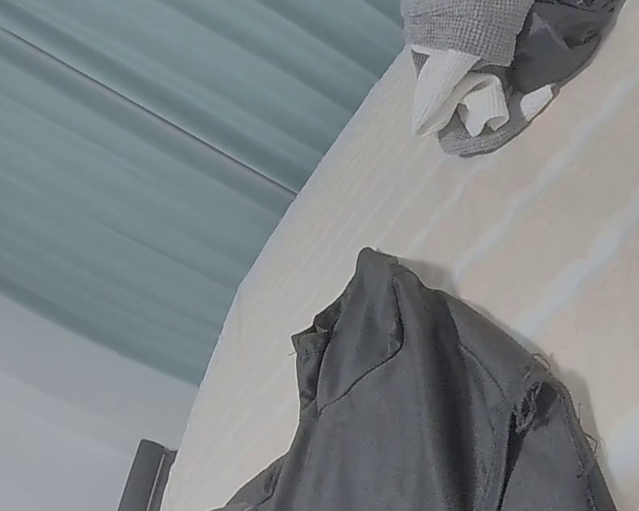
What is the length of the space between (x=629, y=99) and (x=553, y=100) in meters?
0.075

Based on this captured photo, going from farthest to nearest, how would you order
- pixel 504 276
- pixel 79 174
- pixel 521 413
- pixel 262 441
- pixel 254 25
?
pixel 79 174 → pixel 254 25 → pixel 262 441 → pixel 504 276 → pixel 521 413

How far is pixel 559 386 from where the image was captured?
129 mm

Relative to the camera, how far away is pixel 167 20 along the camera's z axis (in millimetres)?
1489

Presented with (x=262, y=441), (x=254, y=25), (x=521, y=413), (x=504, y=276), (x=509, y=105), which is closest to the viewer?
(x=521, y=413)

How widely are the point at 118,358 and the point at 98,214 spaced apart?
1017 millimetres

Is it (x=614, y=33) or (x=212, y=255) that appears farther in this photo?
(x=212, y=255)

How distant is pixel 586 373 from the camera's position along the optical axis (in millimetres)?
129

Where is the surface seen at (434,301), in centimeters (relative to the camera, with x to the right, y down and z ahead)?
(6.6, 2.6, 23.4)

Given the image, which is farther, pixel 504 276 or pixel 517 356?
pixel 504 276

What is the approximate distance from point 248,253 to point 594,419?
195.7 cm

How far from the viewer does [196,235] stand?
6.565 feet

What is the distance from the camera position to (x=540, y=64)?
23.9 centimetres

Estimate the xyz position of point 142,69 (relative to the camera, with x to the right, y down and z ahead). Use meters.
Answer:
(-0.715, -0.718, 1.599)

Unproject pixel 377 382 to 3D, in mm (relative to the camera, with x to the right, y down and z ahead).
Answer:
(35, 82, 261)

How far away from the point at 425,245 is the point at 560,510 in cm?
22.8

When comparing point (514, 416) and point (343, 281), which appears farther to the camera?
point (343, 281)

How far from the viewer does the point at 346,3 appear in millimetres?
1378

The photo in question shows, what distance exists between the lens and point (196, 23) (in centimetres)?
148.7

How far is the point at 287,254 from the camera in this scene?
38.11 inches

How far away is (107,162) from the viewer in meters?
1.834

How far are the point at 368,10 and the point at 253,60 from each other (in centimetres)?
45.3

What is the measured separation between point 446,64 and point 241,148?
155.1cm
